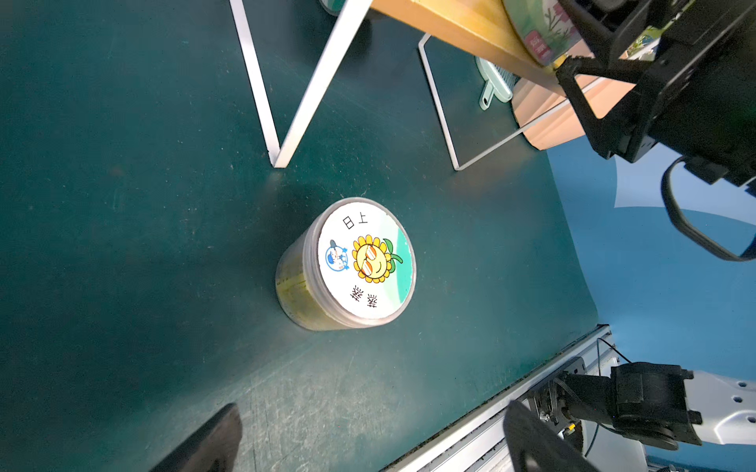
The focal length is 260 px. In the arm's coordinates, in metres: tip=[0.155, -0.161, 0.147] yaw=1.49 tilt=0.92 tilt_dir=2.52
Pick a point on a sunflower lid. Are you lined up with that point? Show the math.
Sunflower lid: at (366, 258)
Where the gripper would land if it went straight down: (276, 366)
Error right in the image: about 0.028 m
Error up in the image: about 0.065 m
Image right, in the arm's axes = (cos(yaw), sin(yaw)) = (cos(1.49), sin(1.49)) = (0.081, 0.997)
Image up, in the arm's axes = (-sin(yaw), cos(yaw)) = (-0.997, 0.081)
Move = error right * image right + error up * image up = 0.028 * (0.081, 0.997) + 0.065 * (-0.997, 0.081) = (-0.063, 0.033) m
New position = tip + move = (0.155, -0.161) + (-0.063, 0.033) = (0.092, -0.128) m
Distance to move = sqrt((-0.063)^2 + 0.033^2) = 0.071 m
Lined up (within 0.02 m)? 0.071 >= 0.02, so no
